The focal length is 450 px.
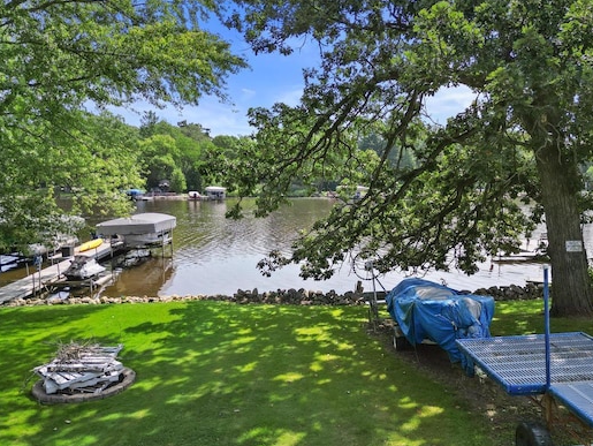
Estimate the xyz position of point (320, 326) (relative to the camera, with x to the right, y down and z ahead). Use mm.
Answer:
(571, 2425, 10451)

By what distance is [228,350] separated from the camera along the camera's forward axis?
885 centimetres

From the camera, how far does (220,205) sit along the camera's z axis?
64.5m

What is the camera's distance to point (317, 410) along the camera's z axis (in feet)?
19.9

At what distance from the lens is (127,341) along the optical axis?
9442 millimetres

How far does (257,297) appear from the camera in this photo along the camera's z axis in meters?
13.9

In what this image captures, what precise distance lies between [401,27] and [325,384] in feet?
24.3

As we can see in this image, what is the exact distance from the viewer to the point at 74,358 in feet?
23.1

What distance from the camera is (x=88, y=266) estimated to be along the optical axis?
2050 cm

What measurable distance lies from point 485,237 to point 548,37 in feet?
25.6

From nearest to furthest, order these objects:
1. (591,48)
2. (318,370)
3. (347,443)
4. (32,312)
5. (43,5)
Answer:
(347,443) < (591,48) < (318,370) < (43,5) < (32,312)

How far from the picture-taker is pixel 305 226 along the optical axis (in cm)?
3784

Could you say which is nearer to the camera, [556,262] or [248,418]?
[248,418]

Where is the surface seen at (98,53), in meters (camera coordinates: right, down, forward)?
(-4.21, -3.60, 9.83)

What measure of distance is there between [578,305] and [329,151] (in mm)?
6977

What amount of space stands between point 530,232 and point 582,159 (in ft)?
20.7

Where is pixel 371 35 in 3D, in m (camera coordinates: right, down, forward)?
(1.56, -3.90, 9.41)

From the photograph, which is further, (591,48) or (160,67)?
(160,67)

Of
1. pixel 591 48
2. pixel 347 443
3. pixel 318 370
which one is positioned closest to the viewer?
pixel 347 443

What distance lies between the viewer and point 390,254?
12.9 m

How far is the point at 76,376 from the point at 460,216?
1014 cm

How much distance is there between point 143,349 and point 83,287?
13.1m

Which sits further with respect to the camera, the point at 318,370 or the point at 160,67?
the point at 160,67
